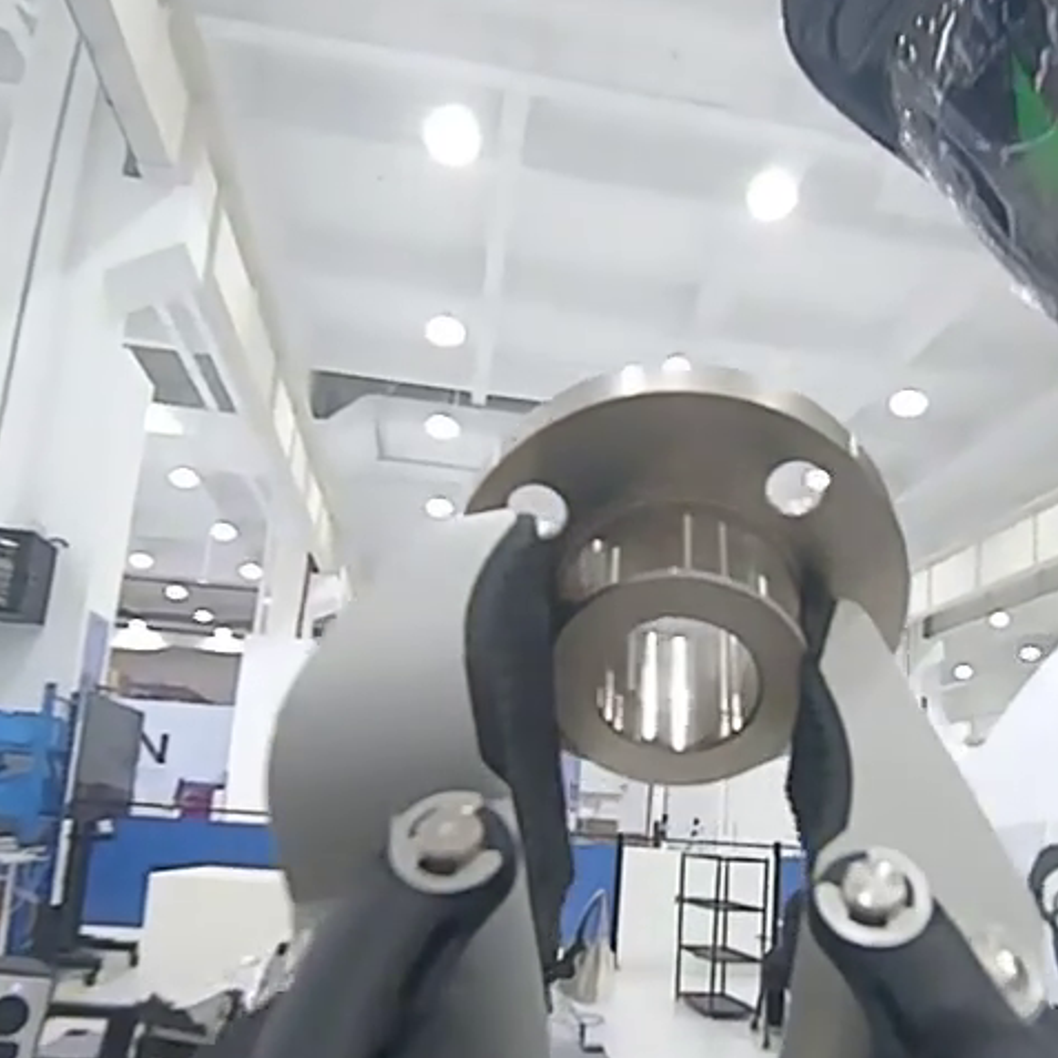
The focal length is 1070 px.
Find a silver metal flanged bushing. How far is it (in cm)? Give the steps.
Location: (719, 500)
Edges: (562, 619), (886, 486)
Size in the image = √((886 − 562)² + (619 − 486)²) = 350 px
Real size ≈ 3.9 cm
Distance = focal length × real size ÷ size in the image = 1070 × 3.9 ÷ 350 = 11.9 cm
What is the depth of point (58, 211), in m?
4.99
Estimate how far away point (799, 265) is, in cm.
570.5
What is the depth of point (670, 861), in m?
7.13
